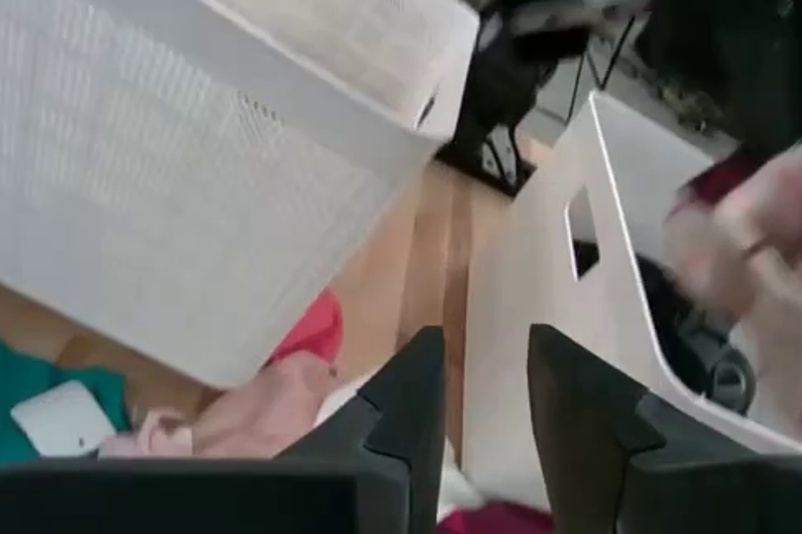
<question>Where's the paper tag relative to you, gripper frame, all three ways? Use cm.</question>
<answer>Left: 22 cm / down: 13 cm / forward: 15 cm.</answer>
